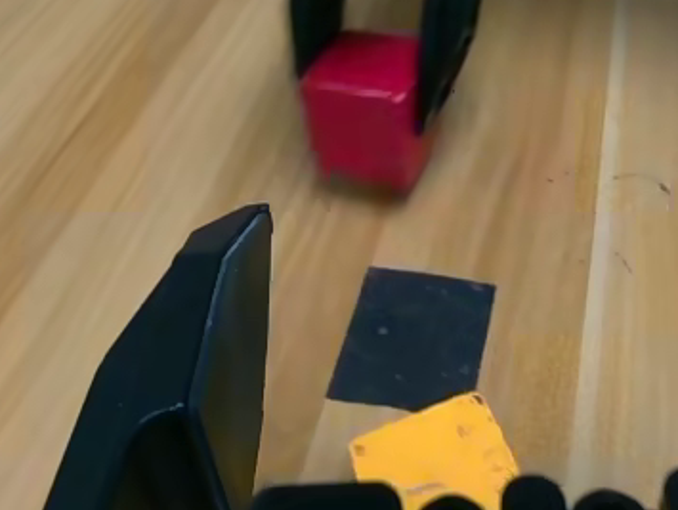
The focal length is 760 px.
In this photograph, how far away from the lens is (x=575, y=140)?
0.999 ft

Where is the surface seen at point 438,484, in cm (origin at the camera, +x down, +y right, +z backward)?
(5.5, 2.4, -18.6)

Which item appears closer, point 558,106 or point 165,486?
point 165,486

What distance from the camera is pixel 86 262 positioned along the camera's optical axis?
308 millimetres

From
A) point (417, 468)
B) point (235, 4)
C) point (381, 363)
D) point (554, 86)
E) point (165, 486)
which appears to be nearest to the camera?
point (165, 486)

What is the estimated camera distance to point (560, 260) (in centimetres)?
26.9

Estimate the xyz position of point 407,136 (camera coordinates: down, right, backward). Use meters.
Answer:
(-0.043, 0.025, -0.273)

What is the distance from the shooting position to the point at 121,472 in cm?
7.3

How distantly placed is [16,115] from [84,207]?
8.6 cm

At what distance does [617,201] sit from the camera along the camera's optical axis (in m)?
0.282

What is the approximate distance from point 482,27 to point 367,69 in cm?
11.8

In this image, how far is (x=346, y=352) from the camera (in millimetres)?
263

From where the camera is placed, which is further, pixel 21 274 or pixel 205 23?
pixel 205 23

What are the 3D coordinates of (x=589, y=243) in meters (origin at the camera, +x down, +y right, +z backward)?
(-0.004, 0.092, -0.272)

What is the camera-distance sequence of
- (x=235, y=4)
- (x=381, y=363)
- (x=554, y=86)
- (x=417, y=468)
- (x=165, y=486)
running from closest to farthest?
(x=165, y=486)
(x=417, y=468)
(x=381, y=363)
(x=554, y=86)
(x=235, y=4)

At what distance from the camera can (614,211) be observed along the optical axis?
0.279 m

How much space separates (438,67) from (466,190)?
0.057 m

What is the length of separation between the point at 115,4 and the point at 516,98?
24.0 cm

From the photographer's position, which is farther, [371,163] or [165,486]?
[371,163]

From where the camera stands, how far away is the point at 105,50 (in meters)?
0.400

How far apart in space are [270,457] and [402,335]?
0.059 m

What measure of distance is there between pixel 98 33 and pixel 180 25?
1.80 inches

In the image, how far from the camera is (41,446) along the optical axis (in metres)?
0.263
